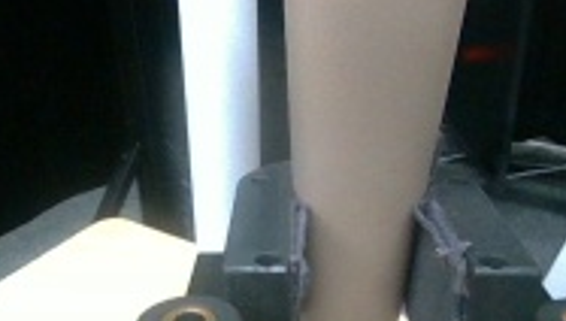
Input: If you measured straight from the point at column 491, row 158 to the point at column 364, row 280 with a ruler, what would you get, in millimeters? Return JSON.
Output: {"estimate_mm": 1848}
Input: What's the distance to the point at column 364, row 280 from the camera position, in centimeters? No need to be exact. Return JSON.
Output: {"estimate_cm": 9}
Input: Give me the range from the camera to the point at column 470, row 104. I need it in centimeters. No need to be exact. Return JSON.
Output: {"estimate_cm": 184}
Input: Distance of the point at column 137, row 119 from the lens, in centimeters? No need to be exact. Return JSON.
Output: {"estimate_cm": 148}
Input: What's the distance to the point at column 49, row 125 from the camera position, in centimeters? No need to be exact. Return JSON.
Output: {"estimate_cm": 166}
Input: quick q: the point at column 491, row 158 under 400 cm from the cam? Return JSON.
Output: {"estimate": true}
